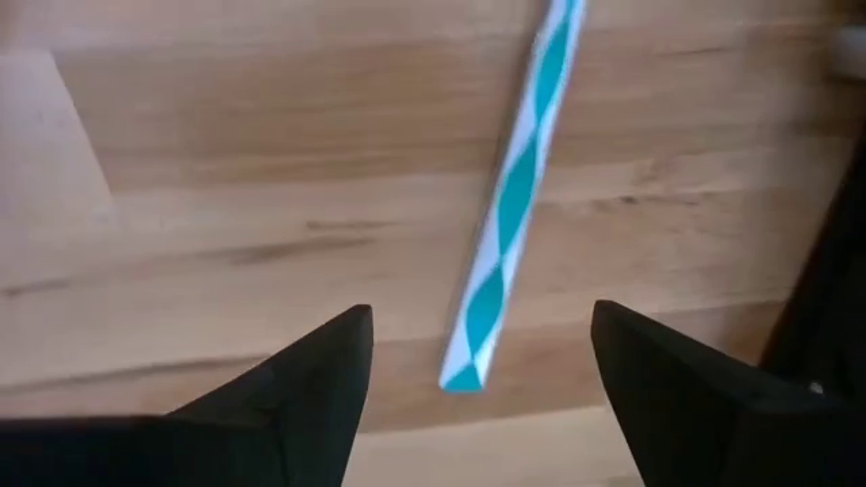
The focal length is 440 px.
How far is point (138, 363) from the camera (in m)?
0.127
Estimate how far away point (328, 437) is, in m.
0.075
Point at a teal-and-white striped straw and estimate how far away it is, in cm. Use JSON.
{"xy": [485, 295], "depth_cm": 12.7}
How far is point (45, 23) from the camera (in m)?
0.085
